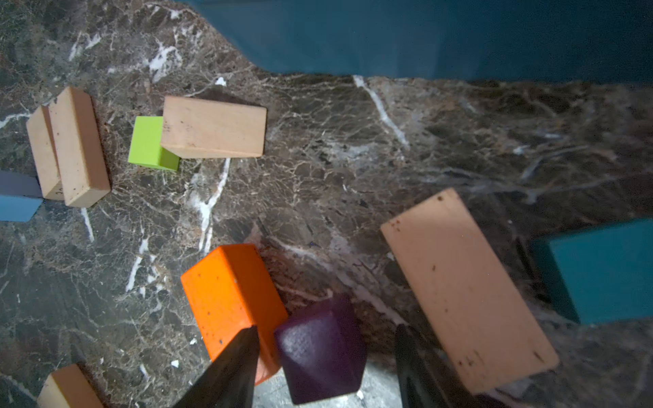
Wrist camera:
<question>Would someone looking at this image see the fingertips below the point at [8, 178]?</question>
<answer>Yes.</answer>
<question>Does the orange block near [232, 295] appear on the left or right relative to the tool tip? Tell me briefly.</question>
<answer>Going by the photo, left.</answer>
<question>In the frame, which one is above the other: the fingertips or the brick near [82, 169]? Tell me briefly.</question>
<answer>In the frame, the brick near [82, 169] is above the fingertips.</answer>
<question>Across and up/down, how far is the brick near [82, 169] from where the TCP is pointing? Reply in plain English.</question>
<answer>0.179 metres to the left and 0.038 metres up to line up with the brick near [82, 169].</answer>
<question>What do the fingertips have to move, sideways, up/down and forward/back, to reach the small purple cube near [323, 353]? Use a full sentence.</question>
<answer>The small purple cube near [323, 353] is 0.001 metres to the left, 0.000 metres down and 0.005 metres back.</answer>
